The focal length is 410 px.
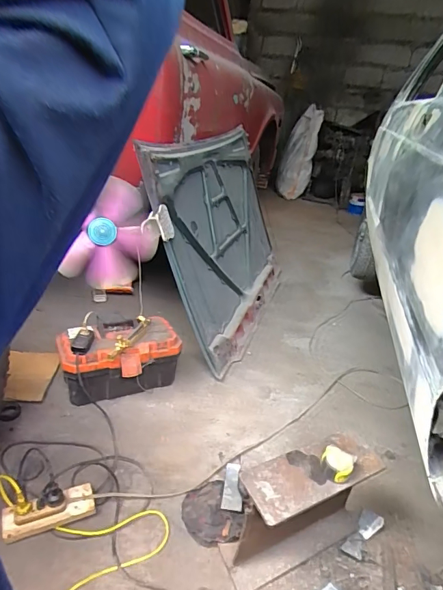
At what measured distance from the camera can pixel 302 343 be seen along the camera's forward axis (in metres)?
1.858

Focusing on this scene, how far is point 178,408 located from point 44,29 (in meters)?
1.321

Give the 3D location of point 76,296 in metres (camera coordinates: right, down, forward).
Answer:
(-0.706, 0.005, 1.979)

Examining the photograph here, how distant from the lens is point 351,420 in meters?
1.426

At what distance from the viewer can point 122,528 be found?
983 mm

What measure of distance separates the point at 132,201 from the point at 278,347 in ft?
3.154

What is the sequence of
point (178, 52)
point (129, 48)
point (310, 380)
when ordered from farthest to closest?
1. point (310, 380)
2. point (178, 52)
3. point (129, 48)

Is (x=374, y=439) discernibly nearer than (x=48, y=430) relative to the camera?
No

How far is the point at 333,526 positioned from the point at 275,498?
0.343 m

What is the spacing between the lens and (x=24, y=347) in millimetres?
1589

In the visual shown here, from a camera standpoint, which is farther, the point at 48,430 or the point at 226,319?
the point at 226,319

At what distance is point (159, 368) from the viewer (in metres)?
1.391

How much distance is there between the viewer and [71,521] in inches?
38.25

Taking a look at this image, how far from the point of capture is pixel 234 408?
1417mm

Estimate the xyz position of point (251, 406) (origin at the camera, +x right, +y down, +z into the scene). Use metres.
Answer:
(0.105, 0.393, 1.432)

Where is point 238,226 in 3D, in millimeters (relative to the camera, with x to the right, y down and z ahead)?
(85, -349, 2071)

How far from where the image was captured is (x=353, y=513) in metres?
1.084

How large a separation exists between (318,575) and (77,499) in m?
0.598

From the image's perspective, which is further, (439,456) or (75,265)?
(75,265)

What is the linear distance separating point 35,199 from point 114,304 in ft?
6.187

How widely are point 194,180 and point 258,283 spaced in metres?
0.705

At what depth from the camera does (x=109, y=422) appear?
50.34 inches

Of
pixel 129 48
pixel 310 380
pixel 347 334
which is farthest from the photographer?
pixel 347 334
